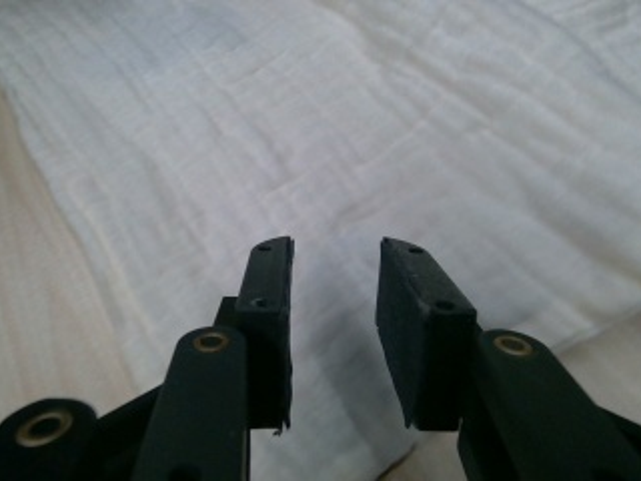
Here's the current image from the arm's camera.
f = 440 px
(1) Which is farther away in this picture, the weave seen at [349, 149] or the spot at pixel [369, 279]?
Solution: In terms of distance to the camera, between the weave seen at [349, 149] and the spot at pixel [369, 279] the larger belongs to the weave seen at [349, 149].
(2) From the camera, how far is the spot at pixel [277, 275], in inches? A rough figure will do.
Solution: From where the picture was taken, the spot at pixel [277, 275] is about 3 inches away.
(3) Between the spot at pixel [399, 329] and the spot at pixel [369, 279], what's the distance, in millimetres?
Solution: As the crow flies, the spot at pixel [399, 329] to the spot at pixel [369, 279] is 55 millimetres.
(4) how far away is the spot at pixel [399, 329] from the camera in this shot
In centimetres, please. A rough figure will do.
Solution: The camera is separated from the spot at pixel [399, 329] by 9 centimetres.
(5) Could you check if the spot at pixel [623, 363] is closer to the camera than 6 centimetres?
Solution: No
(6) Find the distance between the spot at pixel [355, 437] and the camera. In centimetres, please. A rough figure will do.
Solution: From the lens, the spot at pixel [355, 437] is about 12 centimetres away.
